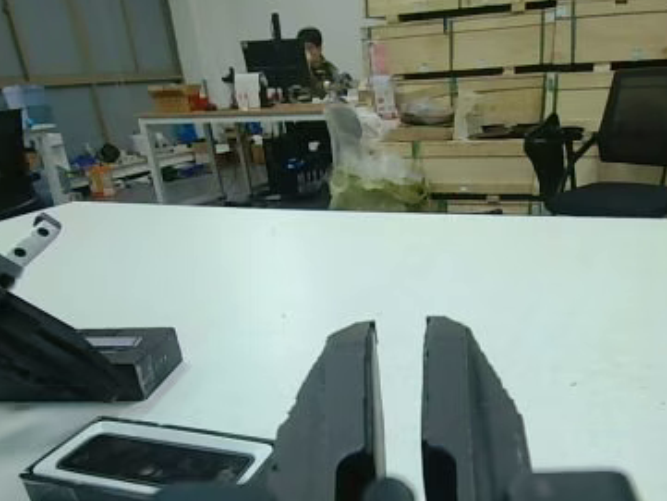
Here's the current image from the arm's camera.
the office chair at [632, 139] depth - 2.18 m
more distant: the surface at [100, 115] or the surface at [638, 244] - the surface at [100, 115]
nearer item, the surface at [666, 479] vs the surface at [625, 87] - the surface at [666, 479]
